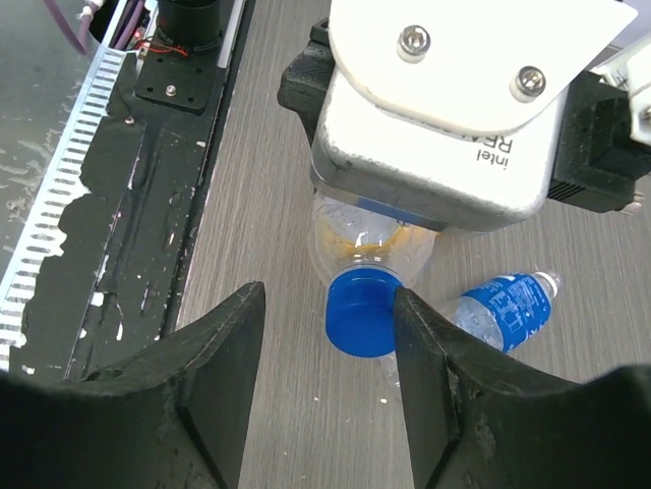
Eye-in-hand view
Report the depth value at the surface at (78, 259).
0.373 meters
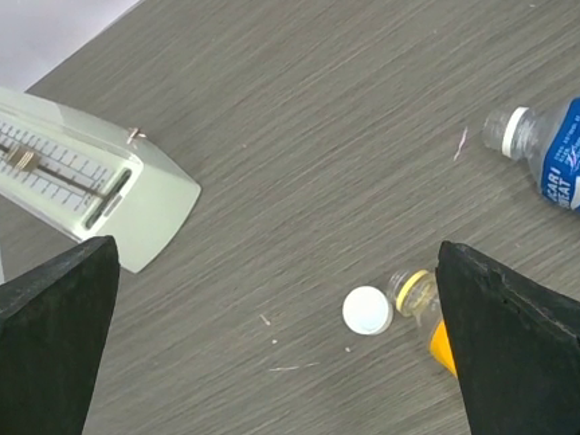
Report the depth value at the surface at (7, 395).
0.093 meters
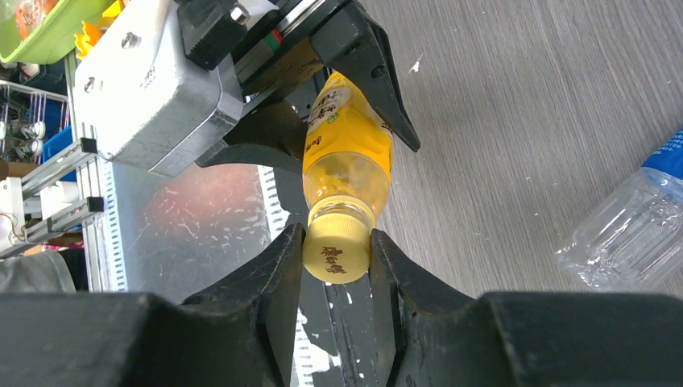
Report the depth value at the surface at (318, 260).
0.140 meters
